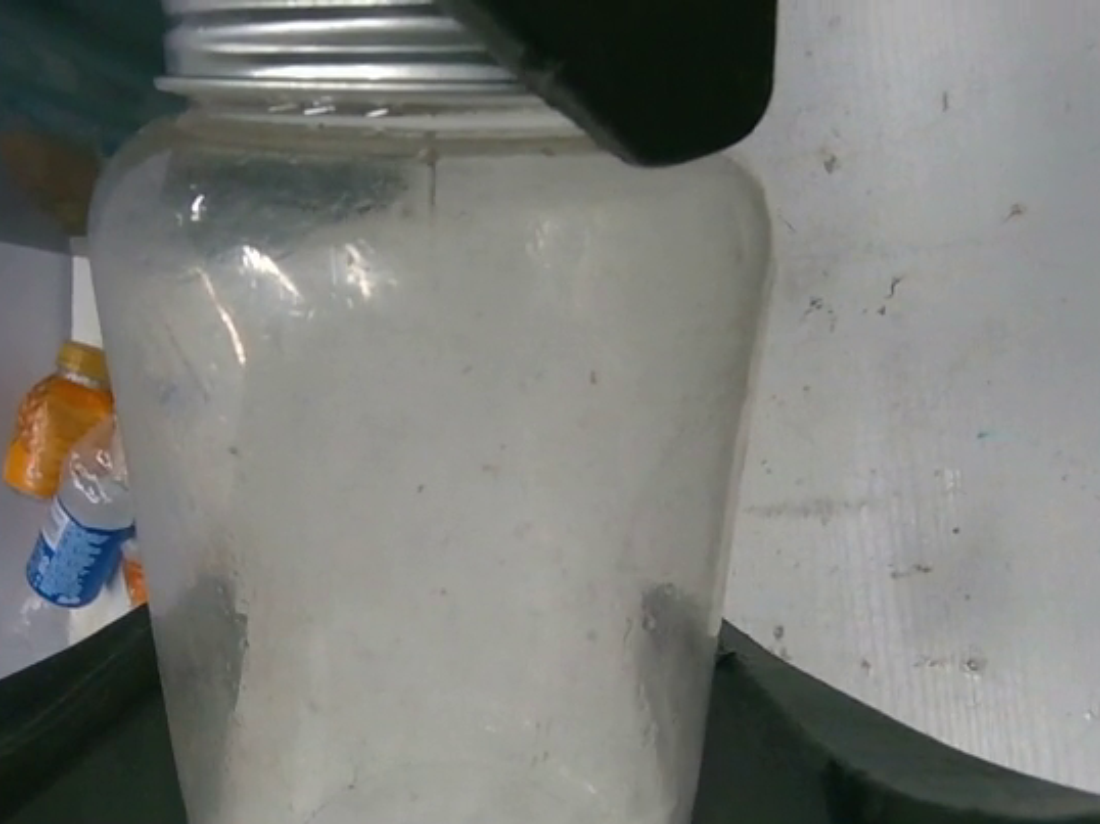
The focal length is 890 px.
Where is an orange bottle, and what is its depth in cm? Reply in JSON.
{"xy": [70, 403], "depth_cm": 63.6}
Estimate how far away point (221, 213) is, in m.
0.086
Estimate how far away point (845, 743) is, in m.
0.082
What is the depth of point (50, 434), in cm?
63.1
